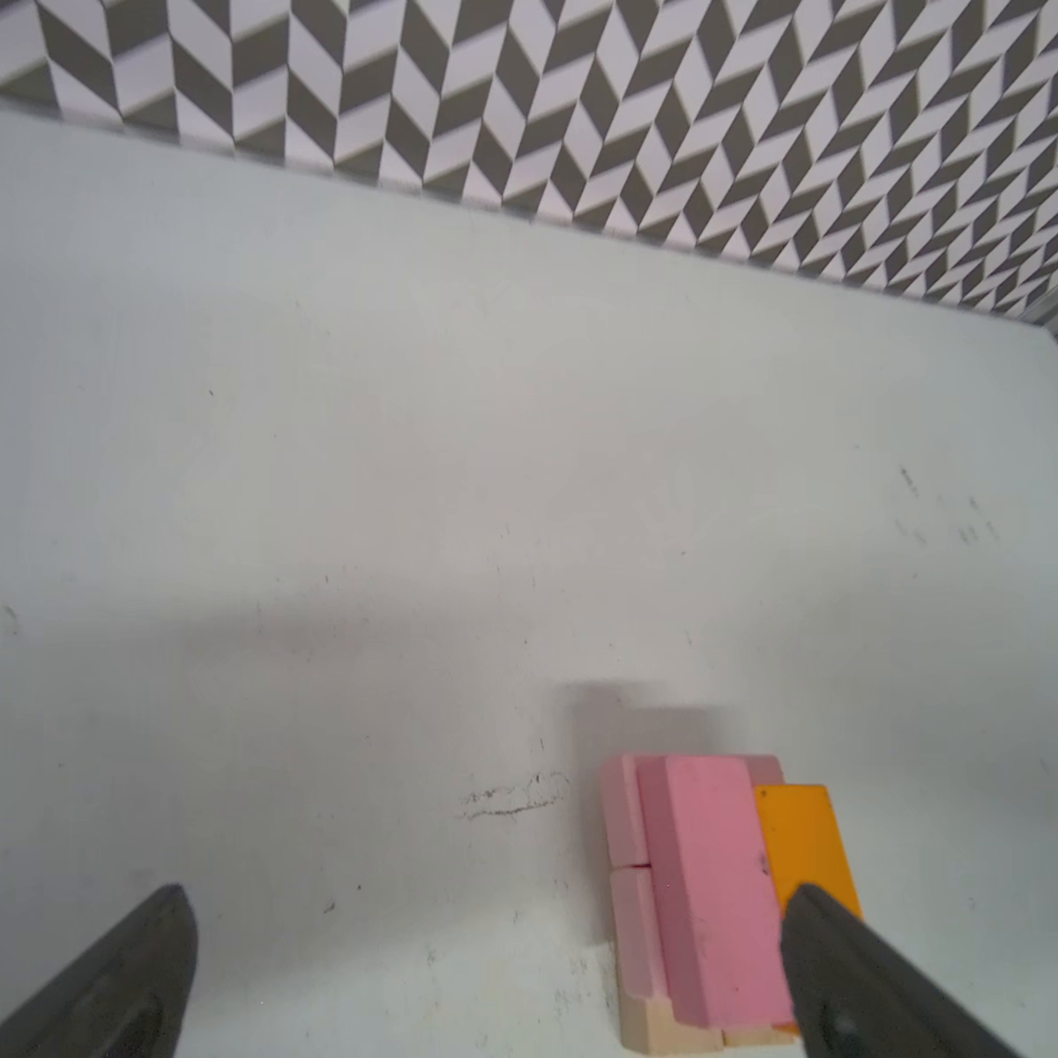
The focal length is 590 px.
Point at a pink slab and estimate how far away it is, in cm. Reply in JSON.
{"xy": [719, 920], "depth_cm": 15.1}
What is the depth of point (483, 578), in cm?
22.1
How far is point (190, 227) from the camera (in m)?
0.251
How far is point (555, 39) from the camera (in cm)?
28.7
